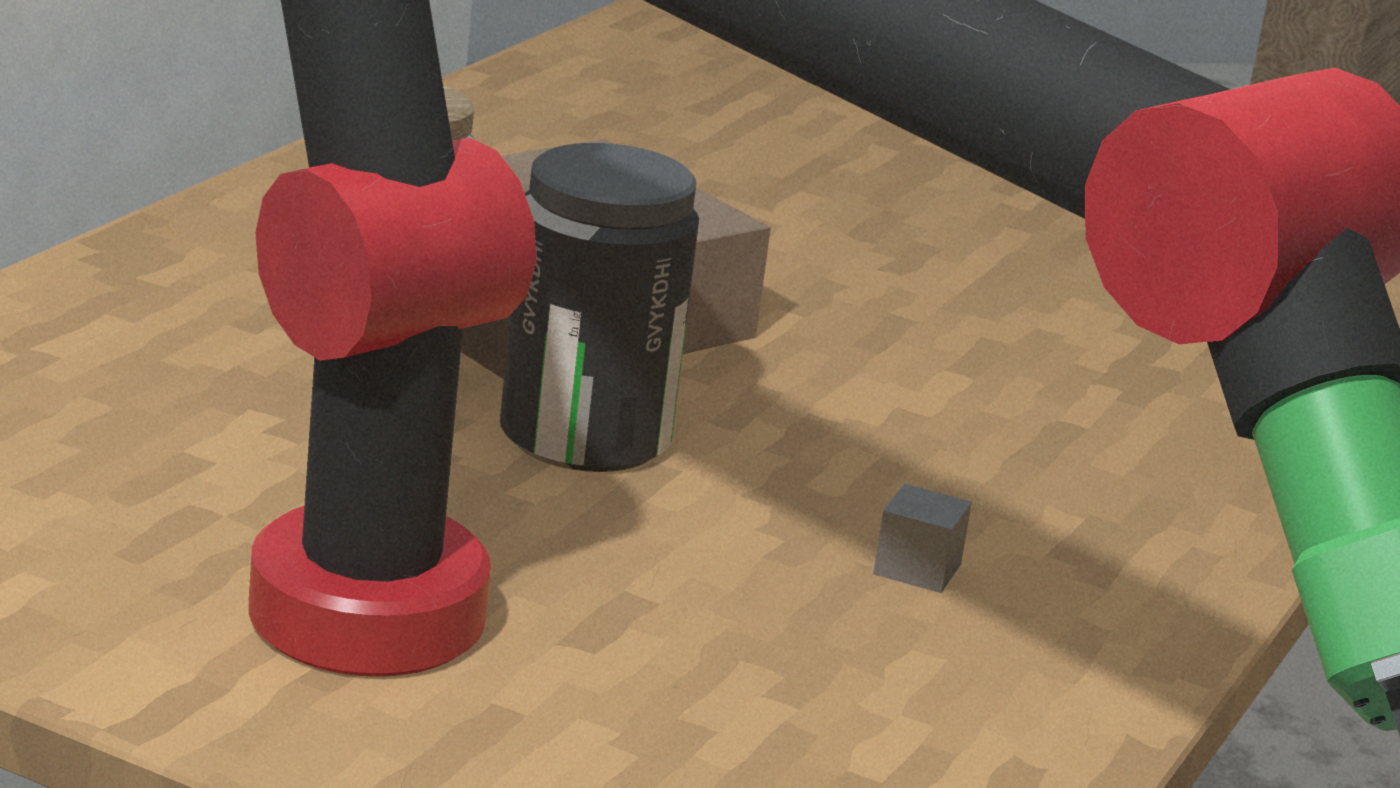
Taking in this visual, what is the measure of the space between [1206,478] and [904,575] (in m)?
0.219

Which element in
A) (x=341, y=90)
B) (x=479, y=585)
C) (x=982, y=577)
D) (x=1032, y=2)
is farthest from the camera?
(x=982, y=577)

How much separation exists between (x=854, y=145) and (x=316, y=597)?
2.518 ft

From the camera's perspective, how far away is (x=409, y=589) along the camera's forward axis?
46.77 inches

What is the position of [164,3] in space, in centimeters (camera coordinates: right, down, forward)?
(-33.8, -24.6, 183.6)

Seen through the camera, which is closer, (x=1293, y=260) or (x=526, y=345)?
(x=1293, y=260)

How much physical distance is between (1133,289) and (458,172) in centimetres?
32.9

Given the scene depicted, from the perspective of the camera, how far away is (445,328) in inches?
45.55

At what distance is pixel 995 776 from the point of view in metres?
1.176

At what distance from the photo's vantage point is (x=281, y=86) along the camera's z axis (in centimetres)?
198.7

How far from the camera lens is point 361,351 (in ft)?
3.722

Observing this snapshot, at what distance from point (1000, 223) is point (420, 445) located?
2.198 ft

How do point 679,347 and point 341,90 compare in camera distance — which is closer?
point 341,90

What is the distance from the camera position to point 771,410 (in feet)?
4.836

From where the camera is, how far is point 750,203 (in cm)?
174.2

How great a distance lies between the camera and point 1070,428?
1.497 meters

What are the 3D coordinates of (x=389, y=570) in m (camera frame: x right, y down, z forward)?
(-0.127, 0.072, 1.190)
